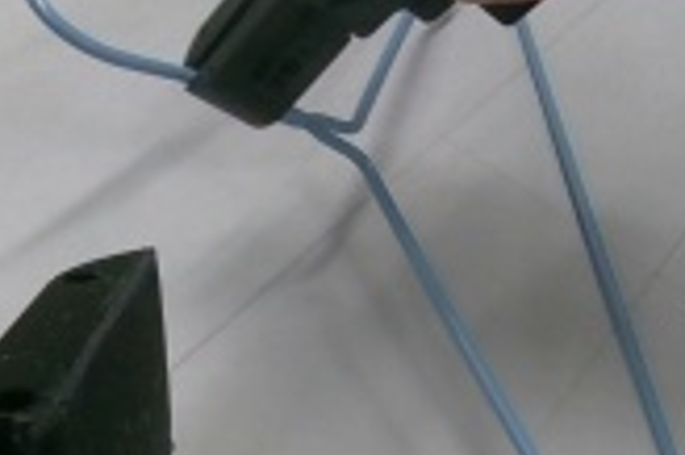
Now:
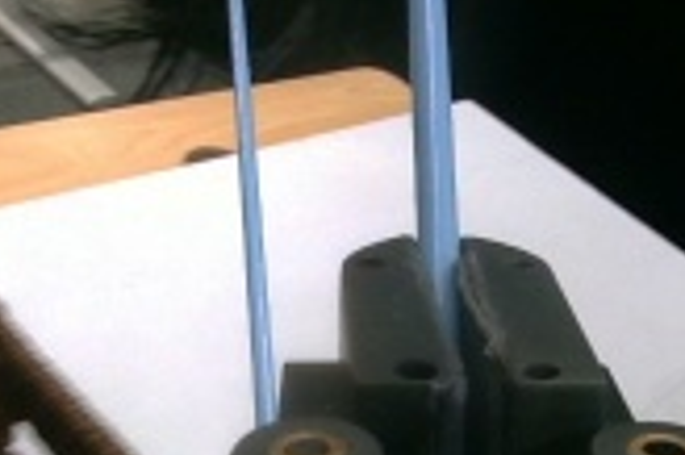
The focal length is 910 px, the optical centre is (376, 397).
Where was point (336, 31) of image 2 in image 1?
out of view
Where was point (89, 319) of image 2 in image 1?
out of view
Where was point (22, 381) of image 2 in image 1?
out of view
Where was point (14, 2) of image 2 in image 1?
out of view
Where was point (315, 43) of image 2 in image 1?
out of view
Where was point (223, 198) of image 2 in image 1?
out of view
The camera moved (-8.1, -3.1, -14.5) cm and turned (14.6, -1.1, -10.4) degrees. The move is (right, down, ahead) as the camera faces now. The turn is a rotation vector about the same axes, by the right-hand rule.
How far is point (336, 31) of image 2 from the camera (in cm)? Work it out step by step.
In image 1: out of view, so can't triangulate
Depth ≈ 163.6 cm
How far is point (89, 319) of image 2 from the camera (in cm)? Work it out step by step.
In image 1: out of view, so can't triangulate
Depth ≈ 44.1 cm
